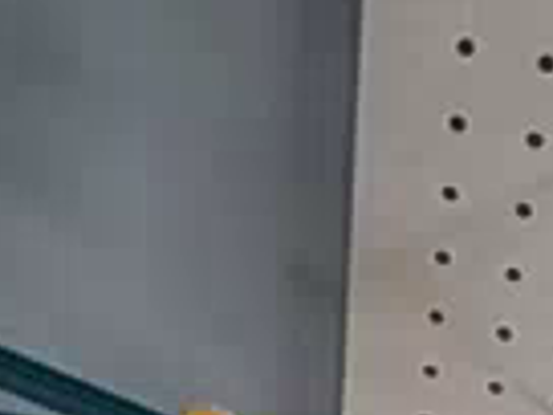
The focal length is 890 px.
Can you see whether the point at (136, 156) or the point at (510, 201) is farther from the camera?
a: the point at (510, 201)
b: the point at (136, 156)
-> b: the point at (136, 156)
Estimate depth: the point at (473, 229).
a: 22.4 centimetres
b: 49.5 centimetres
c: 33.3 centimetres
d: 73.5 centimetres
-> c: 33.3 centimetres
Which one is more distant from the lens: the point at (140, 323) or the point at (473, 87)?
a: the point at (140, 323)
b: the point at (473, 87)
-> a: the point at (140, 323)
Relative to the camera, is the point at (99, 347) nearer than the point at (376, 132)?
a: Yes
b: No
-> b: No
For the log: distance between the point at (136, 156) and the point at (376, 132)?
a: 46.3 centimetres
b: 31.6 centimetres
c: 14.7 centimetres
d: 21.5 centimetres
-> c: 14.7 centimetres
distance from the point at (473, 87) to the point at (473, 229)?
a: 5.8 centimetres
b: 11.1 centimetres
c: 3.0 centimetres
-> a: 5.8 centimetres
